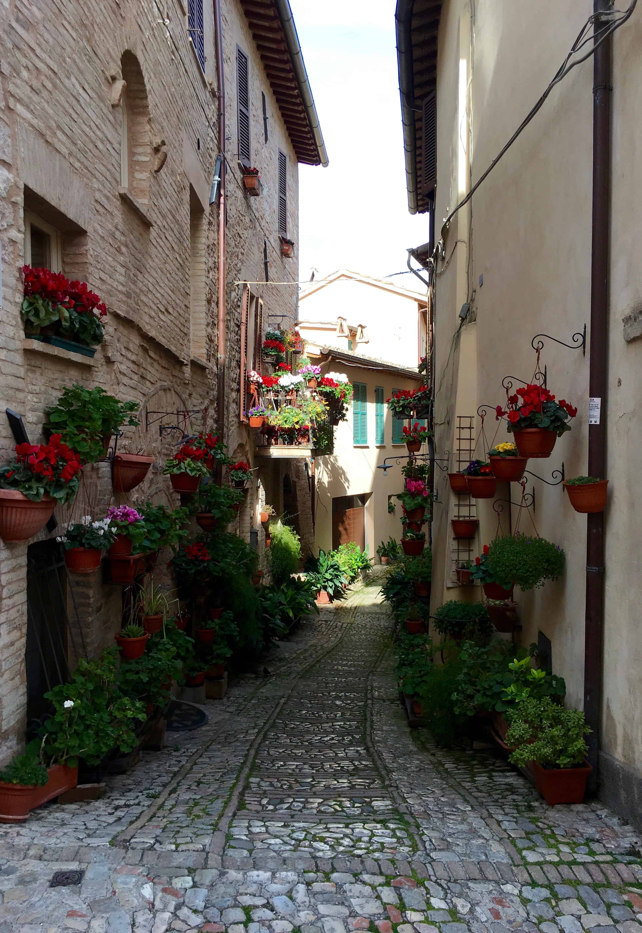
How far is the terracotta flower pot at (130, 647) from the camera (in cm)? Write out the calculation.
Endpoints: (115, 639), (147, 639)
Physical size ~ 25.9 cm
Size in pixels = 147 - 115 = 32 px
Focal length ~ 730 px
Distance from the camera = focal length * physical size / size in pixels = 730 * 25.9 / 32 = 590.8 cm
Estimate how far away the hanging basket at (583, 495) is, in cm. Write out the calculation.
Endpoints: (563, 483), (608, 483)
Physical size ~ 25.7 cm
Size in pixels = 608 - 563 = 45 px
Distance from the camera = focal length * physical size / size in pixels = 730 * 25.7 / 45 = 416.9 cm
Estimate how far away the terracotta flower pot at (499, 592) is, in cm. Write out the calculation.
Endpoints: (483, 589), (512, 593)
Physical size ~ 23.7 cm
Size in pixels = sqrt((512 - 483)**2 + (593 - 589)**2) = 29 px
Distance from the camera = focal length * physical size / size in pixels = 730 * 23.7 / 29 = 596.6 cm
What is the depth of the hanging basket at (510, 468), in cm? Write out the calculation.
Endpoints: (489, 462), (527, 462)
Physical size ~ 27.3 cm
Size in pixels = 527 - 489 = 38 px
Distance from the camera = focal length * physical size / size in pixels = 730 * 27.3 / 38 = 524.4 cm
